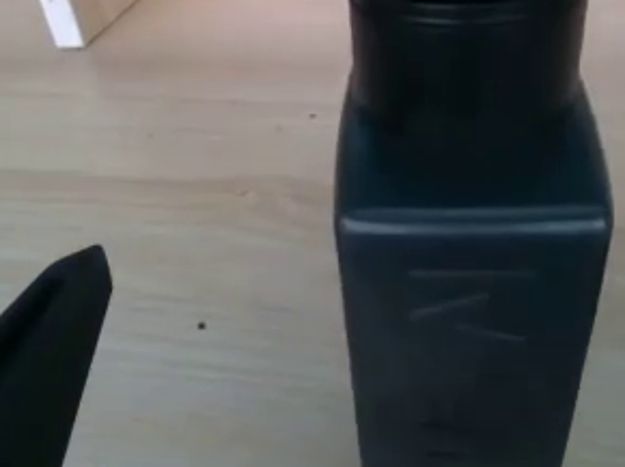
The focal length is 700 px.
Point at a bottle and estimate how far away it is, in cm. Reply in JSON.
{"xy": [470, 358], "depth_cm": 9.3}
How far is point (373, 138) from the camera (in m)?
0.087
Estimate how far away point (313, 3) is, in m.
0.385
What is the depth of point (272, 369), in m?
0.199
